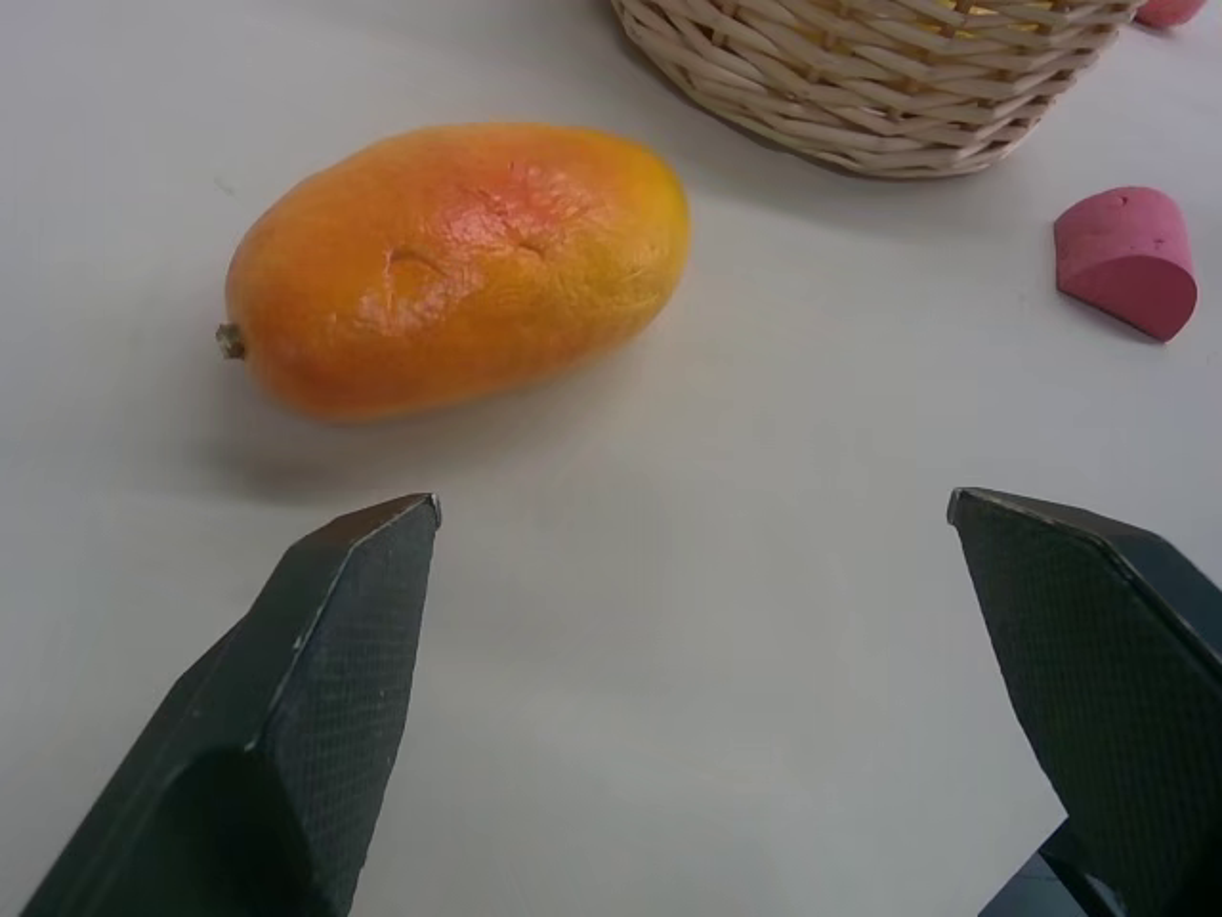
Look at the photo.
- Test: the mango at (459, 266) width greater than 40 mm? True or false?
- True.
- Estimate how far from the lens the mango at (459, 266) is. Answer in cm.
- Roughly 13.0 cm.
